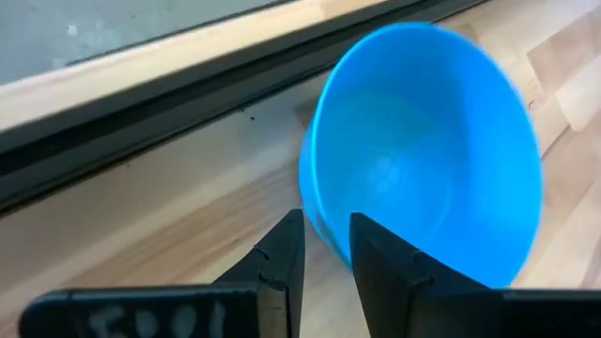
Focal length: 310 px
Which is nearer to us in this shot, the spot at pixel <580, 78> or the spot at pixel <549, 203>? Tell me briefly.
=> The spot at pixel <549, 203>, I think.
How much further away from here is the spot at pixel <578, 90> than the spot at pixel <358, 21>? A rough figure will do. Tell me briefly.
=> The gap is 5 inches.
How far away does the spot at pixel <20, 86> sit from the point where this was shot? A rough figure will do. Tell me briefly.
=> It's roughly 4 inches from the lens.
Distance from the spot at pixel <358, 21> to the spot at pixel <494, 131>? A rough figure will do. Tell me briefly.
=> approx 4 inches
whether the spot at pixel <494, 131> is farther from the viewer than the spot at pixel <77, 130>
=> yes
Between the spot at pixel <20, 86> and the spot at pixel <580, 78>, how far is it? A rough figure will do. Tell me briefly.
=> Roughly 16 inches in a straight line.
